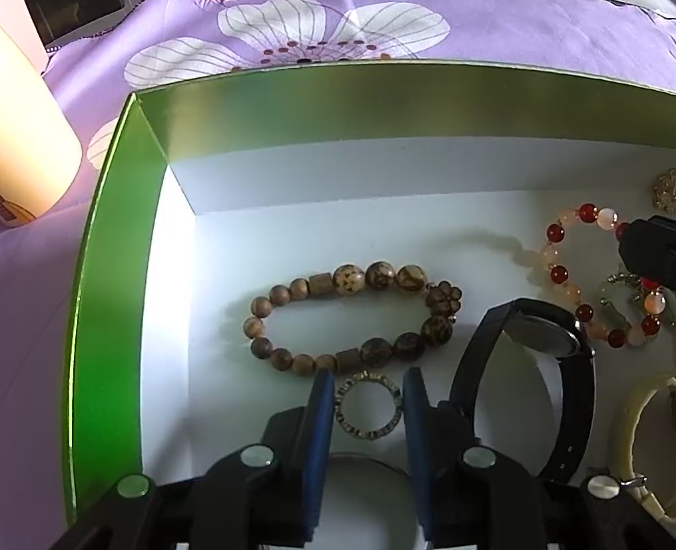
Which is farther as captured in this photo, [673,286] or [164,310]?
[164,310]

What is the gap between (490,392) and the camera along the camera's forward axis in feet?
0.457

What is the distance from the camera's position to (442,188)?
170 millimetres

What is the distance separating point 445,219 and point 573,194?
7.1cm

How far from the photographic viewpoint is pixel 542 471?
0.124m

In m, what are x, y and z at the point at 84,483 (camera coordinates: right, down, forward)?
(-0.055, 0.044, 0.067)

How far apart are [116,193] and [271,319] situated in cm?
7.4

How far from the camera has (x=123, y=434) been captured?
0.294 ft

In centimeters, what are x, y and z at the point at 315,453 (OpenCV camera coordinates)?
(-0.5, 3.9, 8.4)

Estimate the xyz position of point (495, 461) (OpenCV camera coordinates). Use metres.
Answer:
(0.032, 0.038, 0.073)

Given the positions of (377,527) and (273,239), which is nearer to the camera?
(377,527)

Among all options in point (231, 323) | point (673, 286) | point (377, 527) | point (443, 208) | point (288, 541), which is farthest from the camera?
point (443, 208)

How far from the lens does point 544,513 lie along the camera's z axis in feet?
0.205

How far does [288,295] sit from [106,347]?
0.074m

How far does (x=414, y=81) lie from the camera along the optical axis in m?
0.118

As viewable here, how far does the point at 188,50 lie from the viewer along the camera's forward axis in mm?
234

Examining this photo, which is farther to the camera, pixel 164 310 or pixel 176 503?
pixel 164 310

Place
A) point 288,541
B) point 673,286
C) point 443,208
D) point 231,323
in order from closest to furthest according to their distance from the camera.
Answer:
point 288,541 → point 673,286 → point 231,323 → point 443,208

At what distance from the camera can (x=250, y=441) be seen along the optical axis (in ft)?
0.437

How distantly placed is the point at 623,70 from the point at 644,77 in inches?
0.96

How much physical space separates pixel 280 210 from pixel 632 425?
0.533 feet

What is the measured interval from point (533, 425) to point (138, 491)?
132mm

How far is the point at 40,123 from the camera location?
0.509 feet
